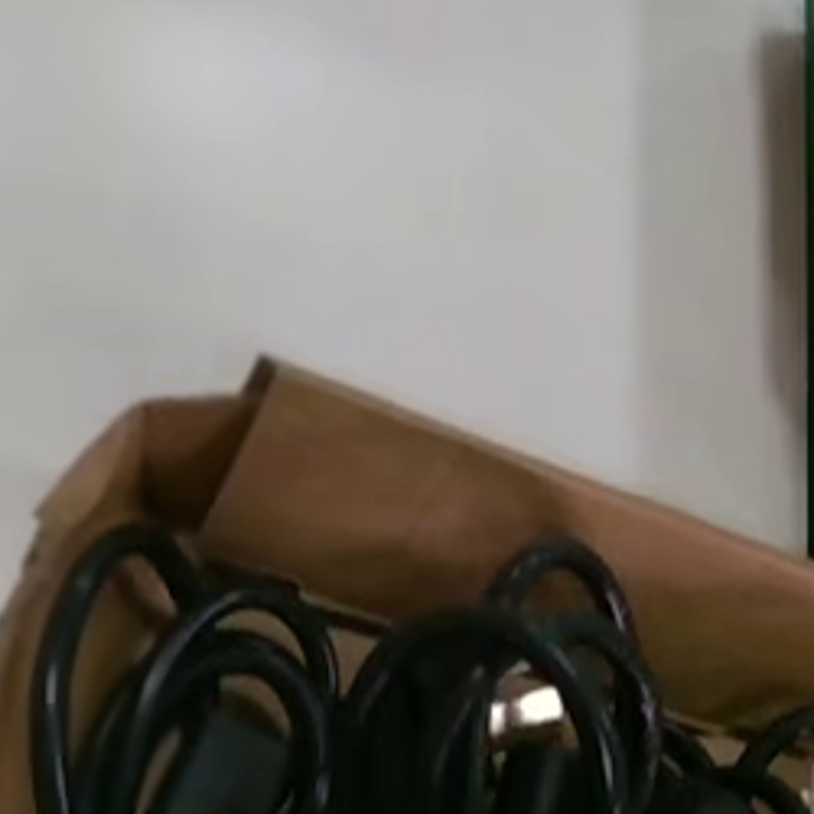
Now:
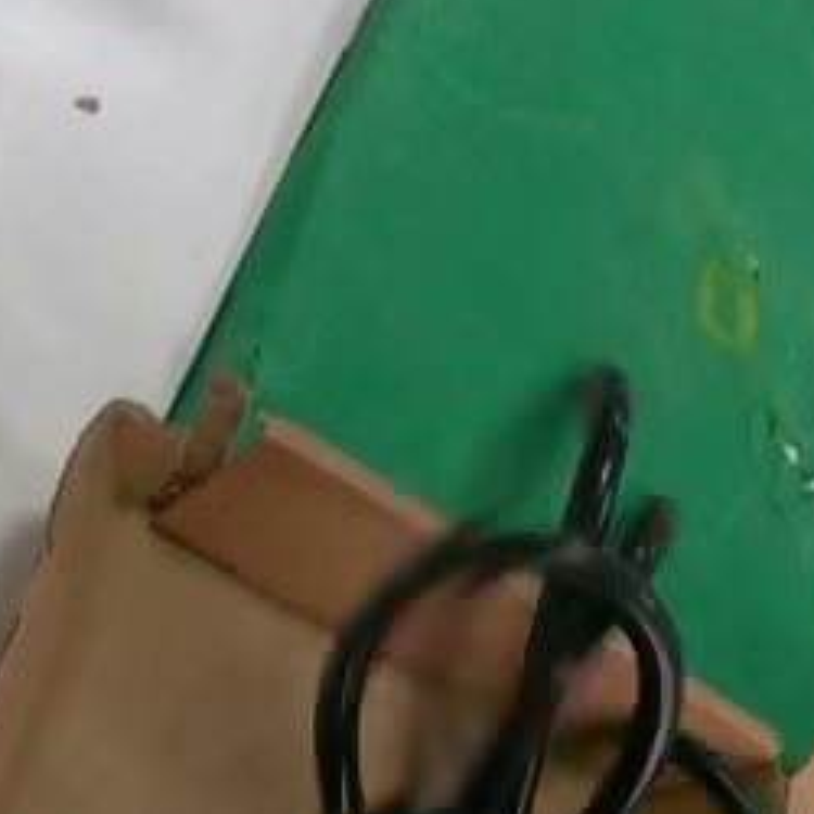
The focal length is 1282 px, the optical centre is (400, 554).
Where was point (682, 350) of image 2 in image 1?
out of view
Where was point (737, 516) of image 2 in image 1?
out of view
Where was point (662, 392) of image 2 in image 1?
out of view
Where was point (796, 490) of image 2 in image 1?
out of view
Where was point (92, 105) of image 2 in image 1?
out of view
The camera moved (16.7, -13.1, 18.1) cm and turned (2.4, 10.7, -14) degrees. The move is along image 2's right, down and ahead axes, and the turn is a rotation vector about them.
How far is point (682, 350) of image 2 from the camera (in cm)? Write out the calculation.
Match in image 1: out of view, so can't triangulate
Estimated depth ≈ 46.4 cm
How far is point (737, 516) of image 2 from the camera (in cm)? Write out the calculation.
Match in image 1: out of view, so can't triangulate
Estimated depth ≈ 45.4 cm
